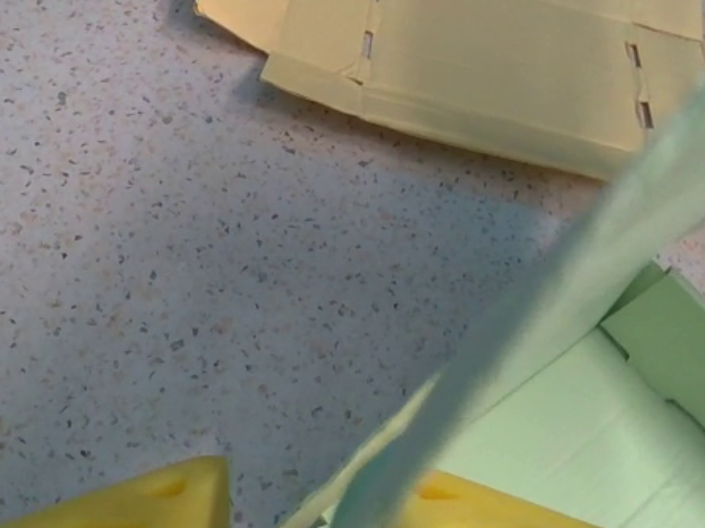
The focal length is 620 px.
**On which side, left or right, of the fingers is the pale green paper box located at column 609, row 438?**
right

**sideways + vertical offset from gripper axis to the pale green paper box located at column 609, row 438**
109 millimeters right, 80 millimeters down

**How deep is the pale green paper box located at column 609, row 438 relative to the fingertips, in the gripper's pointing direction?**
99 millimeters

